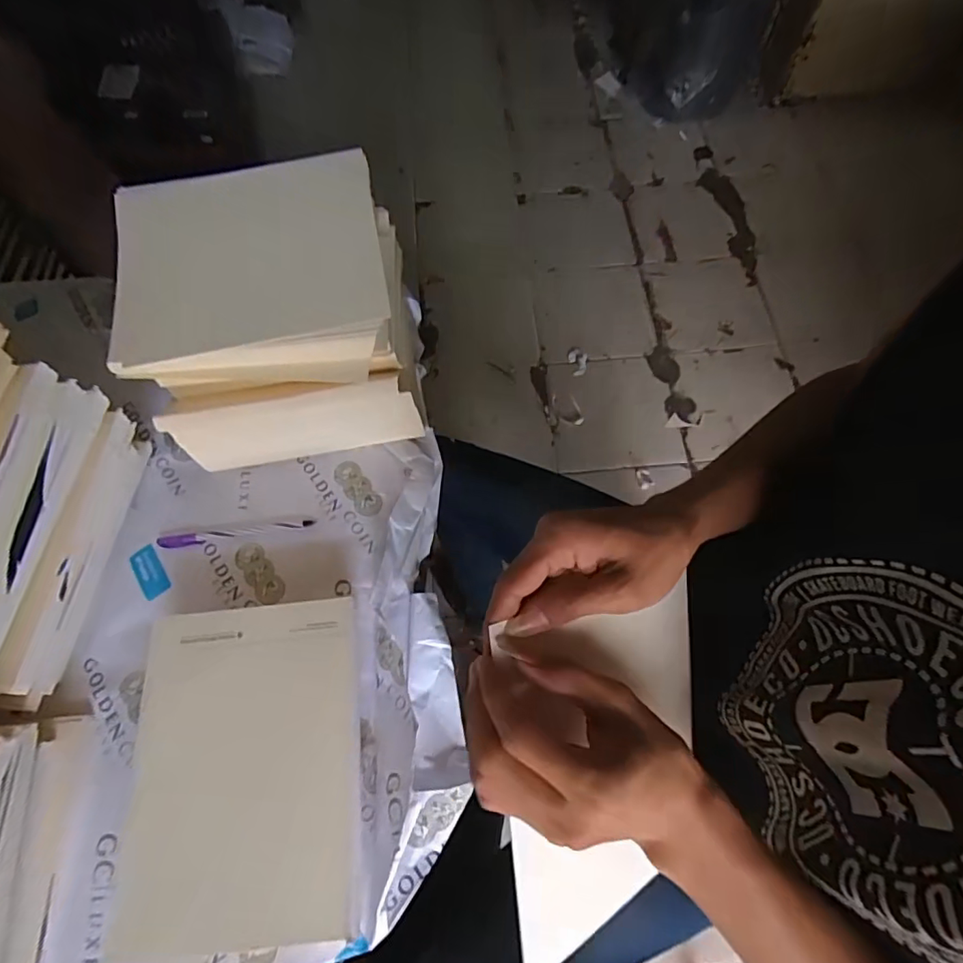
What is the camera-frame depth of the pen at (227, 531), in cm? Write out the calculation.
Edge pixels: (155, 541), (316, 524)
Actual size across the line of sight ~ 15.0 cm
Size in pixels = sqrt((316 - 155)**2 + (541 - 524)**2) = 162 px
Focal length ~ 530 px
Distance = focal length * actual size / size in pixels = 530 * 15.0 / 162 = 49.1 cm
